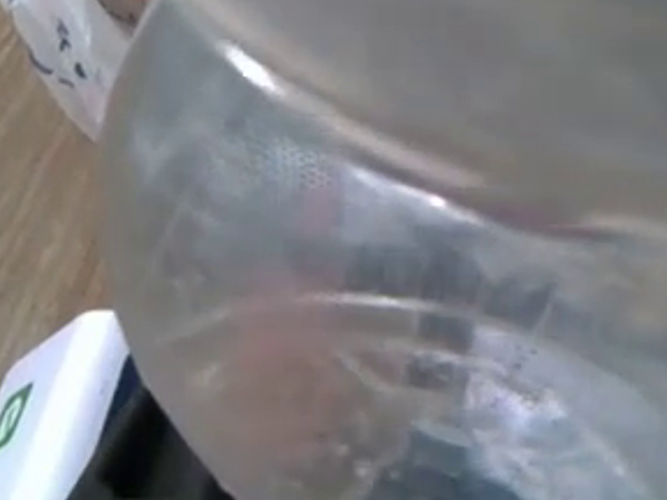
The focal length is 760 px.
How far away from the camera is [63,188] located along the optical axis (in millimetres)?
269

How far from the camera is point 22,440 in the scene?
0.179 meters

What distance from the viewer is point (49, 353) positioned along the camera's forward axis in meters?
0.200

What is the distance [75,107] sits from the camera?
273mm

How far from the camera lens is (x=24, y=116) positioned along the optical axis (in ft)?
0.896

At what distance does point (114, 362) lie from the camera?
0.184 m

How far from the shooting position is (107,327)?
7.46 inches
